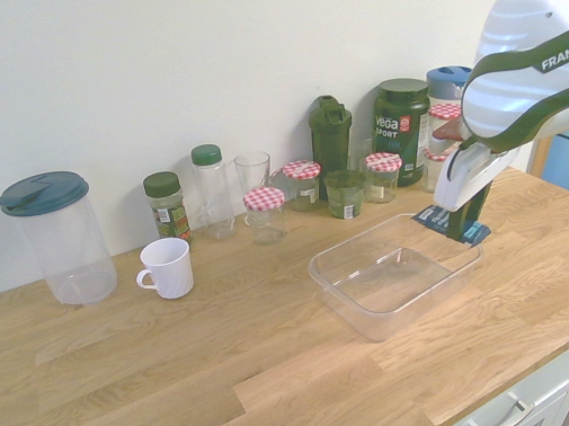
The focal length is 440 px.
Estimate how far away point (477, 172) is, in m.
0.611
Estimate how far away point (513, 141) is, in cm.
45.5
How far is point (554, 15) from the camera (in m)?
0.474
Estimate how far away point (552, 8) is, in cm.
47.5
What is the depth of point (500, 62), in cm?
43.4
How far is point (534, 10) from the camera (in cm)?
48.2
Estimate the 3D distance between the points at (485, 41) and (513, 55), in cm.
13.2
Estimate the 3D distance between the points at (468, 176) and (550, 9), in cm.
19.8
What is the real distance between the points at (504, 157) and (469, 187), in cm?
9.8
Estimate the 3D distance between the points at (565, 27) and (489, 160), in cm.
18.8
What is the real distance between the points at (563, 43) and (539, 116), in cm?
6.4
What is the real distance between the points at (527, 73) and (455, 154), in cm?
16.0
